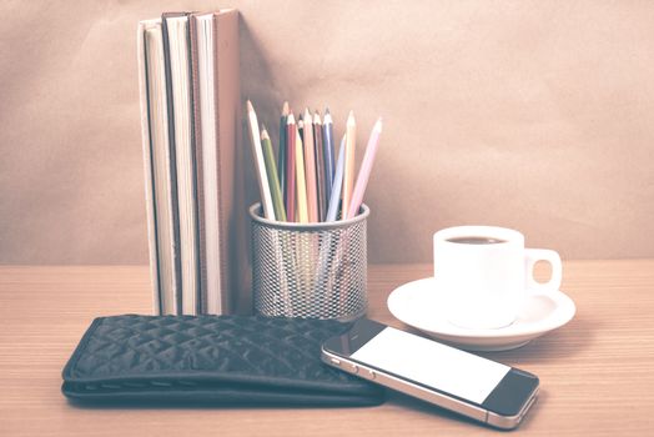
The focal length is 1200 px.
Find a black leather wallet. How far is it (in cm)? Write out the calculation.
Pixel: (211, 362)
Endpoints: (69, 360), (381, 390)
Apparent size = sqrt((381 - 69)^2 + (390 - 360)^2) = 313 px
Actual size ≈ 18.7 cm
Distance = focal length * actual size / apparent size = 1200 * 18.7 / 313 = 71.7 cm
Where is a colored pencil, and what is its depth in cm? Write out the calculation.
Pixel: (260, 164)
Endpoints: (248, 100), (270, 219)
Apparent size = sqrt((270 - 248)^2 + (219 - 100)^2) = 121 px
Actual size ≈ 8.3 cm
Distance = focal length * actual size / apparent size = 1200 * 8.3 / 121 = 82.3 cm
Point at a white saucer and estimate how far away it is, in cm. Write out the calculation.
Pixel: (507, 337)
Endpoints: (390, 307), (567, 322)
Apparent size = sqrt((567 - 390)^2 + (322 - 307)^2) = 178 px
Actual size ≈ 11.8 cm
Distance = focal length * actual size / apparent size = 1200 * 11.8 / 178 = 79.6 cm
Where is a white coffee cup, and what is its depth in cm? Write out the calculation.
Pixel: (488, 274)
Endpoints: (434, 272), (561, 277)
Apparent size = sqrt((561 - 434)^2 + (277 - 272)^2) = 127 px
Actual size ≈ 8.1 cm
Distance = focal length * actual size / apparent size = 1200 * 8.1 / 127 = 76.5 cm
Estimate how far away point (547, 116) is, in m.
0.930
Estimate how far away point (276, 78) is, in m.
0.926
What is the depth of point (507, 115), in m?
0.931
